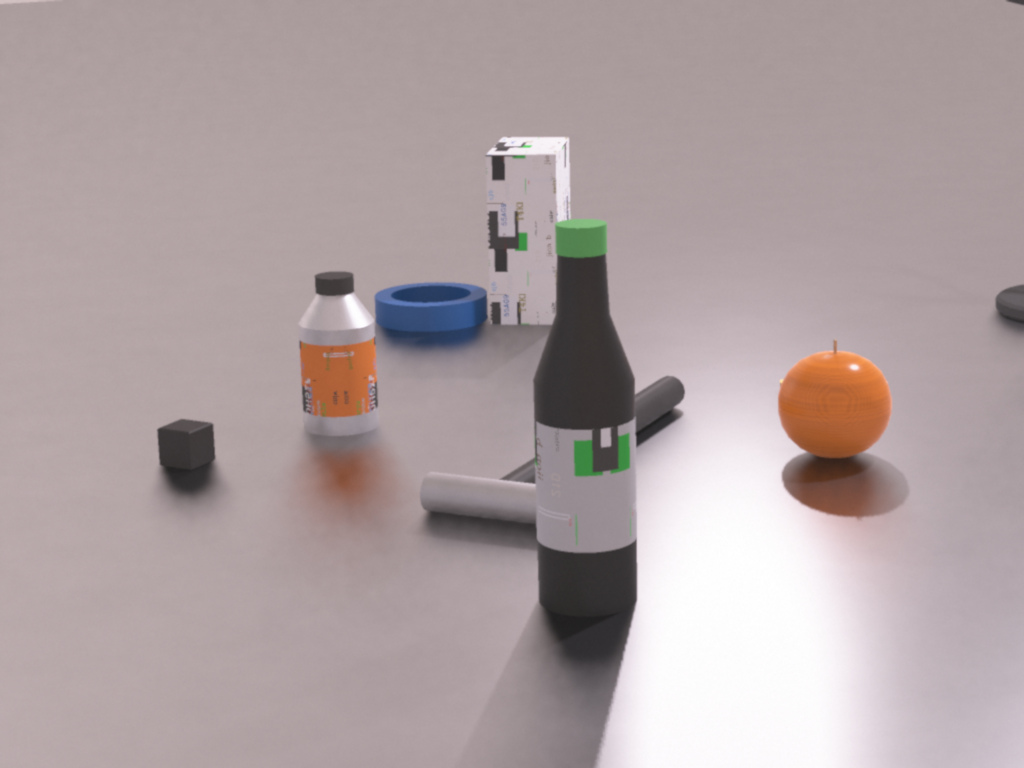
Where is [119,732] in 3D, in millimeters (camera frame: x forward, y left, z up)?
(1159, 207, -183)

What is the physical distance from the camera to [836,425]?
1569 millimetres

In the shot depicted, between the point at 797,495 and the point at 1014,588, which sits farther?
the point at 797,495

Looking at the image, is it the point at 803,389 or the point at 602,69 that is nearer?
the point at 803,389

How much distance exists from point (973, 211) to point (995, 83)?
3.952 ft

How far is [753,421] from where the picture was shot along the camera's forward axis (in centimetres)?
170.9

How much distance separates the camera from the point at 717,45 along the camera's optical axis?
4.382m

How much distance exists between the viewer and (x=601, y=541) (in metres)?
1.295

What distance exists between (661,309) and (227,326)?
16.21 inches

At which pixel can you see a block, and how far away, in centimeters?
[186,444], 161.6 centimeters

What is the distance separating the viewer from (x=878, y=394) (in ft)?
5.174

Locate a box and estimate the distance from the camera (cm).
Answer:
[525, 226], 202.4 cm

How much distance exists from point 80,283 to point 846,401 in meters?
1.004

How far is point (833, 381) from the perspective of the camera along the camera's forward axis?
1.570 meters

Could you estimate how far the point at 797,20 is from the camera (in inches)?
190.53

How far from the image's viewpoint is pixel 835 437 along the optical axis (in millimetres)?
1574

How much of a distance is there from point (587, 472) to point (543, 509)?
0.132 ft

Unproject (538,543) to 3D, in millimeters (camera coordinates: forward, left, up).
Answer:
(1320, -16, -96)

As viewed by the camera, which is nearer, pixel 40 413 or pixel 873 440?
pixel 873 440
